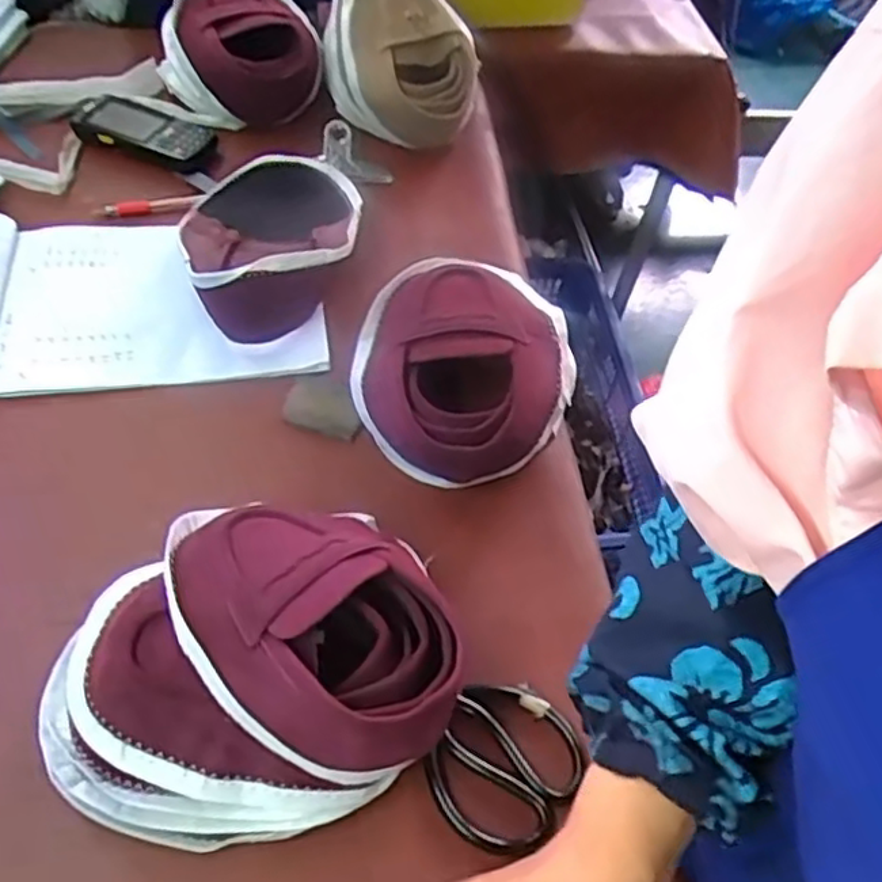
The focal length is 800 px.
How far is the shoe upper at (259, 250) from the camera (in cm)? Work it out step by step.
Opposite edges: (270, 154), (270, 341)
True size ≈ 18.7 cm
Size in the image = 341 - 154 = 187 px
Depth = focal length · true size / size in the image = 800 · 18.7 / 187 = 80.0 cm
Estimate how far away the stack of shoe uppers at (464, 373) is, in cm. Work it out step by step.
Opposite edges: (456, 259), (456, 489)
True size ≈ 19.9 cm
Size in the image = 489 - 259 = 230 px
Depth = focal length · true size / size in the image = 800 · 19.9 / 230 = 69.2 cm
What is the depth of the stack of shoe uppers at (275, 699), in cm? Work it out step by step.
Opposite edges: (44, 686), (461, 683)
True size ≈ 26.7 cm
Size in the image = √((461 - 44)² + (686 - 683)²) = 417 px
Depth = focal length · true size / size in the image = 800 · 26.7 / 417 = 51.2 cm
